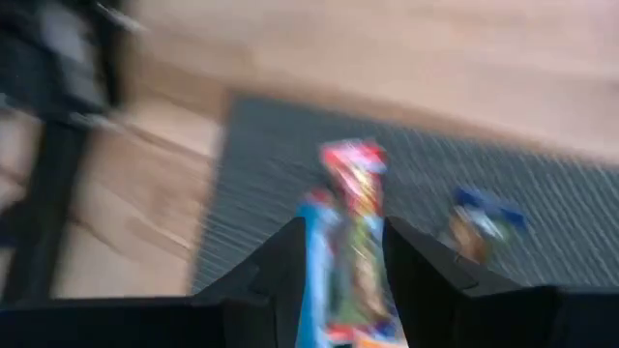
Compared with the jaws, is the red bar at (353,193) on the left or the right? right
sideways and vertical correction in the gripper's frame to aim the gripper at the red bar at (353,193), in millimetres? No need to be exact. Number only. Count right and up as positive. [16, -36]
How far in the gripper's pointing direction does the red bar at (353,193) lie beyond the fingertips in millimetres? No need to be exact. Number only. 110
